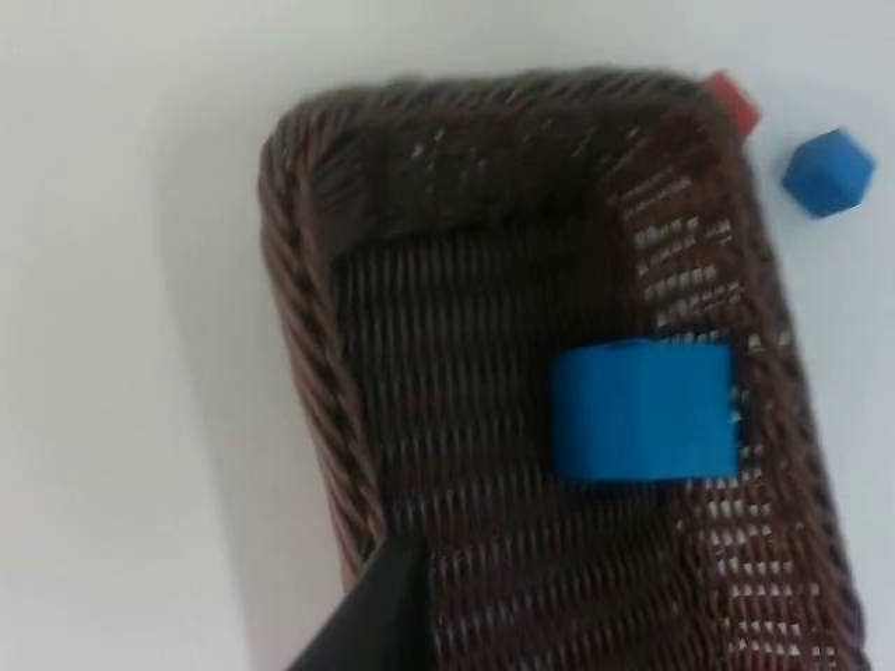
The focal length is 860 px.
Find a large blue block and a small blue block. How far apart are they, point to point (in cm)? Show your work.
Large blue block: pixel (641, 406), depth: about 30.3 cm
Small blue block: pixel (828, 174), depth: about 41.6 cm
Difference in the image plane: about 15.5 cm
Depth difference = 41.6 - 30.3 = 11.3 cm
Total distance = sqrt(difference in the image plane^2 + depth difference^2) = sqrt(15.5^2 + 11.3^2) = 19.2 cm
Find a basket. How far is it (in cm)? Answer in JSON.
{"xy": [464, 231], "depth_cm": 34.7}
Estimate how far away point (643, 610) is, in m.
0.360
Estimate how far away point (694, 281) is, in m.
0.350
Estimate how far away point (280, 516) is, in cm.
30.8
